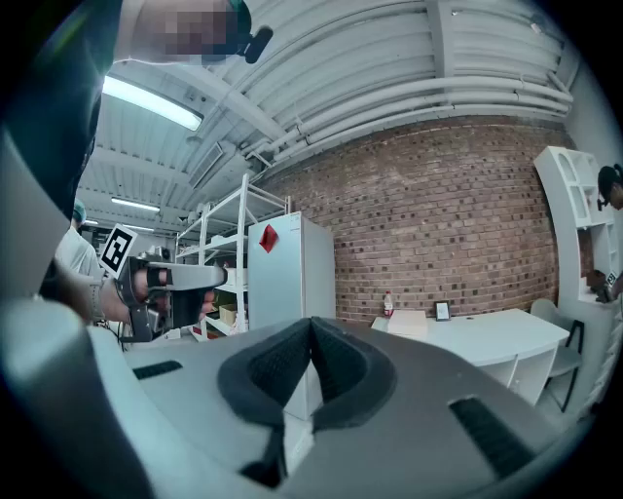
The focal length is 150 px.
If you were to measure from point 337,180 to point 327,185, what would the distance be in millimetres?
119

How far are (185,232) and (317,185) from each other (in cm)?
259.9

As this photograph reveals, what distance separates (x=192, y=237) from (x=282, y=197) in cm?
260.1

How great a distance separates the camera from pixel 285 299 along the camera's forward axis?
873 millimetres

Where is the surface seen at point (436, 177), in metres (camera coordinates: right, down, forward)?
(1.084, -0.605, 0.950)

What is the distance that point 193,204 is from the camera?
10.466 ft

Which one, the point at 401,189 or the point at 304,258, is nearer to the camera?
the point at 304,258

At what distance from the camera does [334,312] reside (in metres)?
1.225

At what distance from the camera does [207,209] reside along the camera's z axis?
1.774 m

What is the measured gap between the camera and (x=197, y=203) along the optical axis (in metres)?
3.158

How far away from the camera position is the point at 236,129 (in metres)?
1.483

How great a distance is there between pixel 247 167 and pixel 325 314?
2.093 m

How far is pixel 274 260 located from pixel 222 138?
2006 millimetres

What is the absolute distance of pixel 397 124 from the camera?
111.9 centimetres

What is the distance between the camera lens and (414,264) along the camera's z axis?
1.028 metres

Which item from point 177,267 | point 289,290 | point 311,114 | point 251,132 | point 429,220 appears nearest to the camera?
point 177,267

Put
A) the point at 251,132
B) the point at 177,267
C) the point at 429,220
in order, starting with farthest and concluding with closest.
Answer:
the point at 251,132 → the point at 429,220 → the point at 177,267

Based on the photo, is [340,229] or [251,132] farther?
[251,132]

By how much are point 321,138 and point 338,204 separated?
75.0 centimetres

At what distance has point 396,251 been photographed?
1112 millimetres

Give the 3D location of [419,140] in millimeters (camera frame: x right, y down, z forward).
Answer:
(1045, -1034, 1021)

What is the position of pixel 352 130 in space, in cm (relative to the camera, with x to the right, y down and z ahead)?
(42.7, -118.8, 120.3)

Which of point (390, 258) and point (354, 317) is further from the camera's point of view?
point (354, 317)
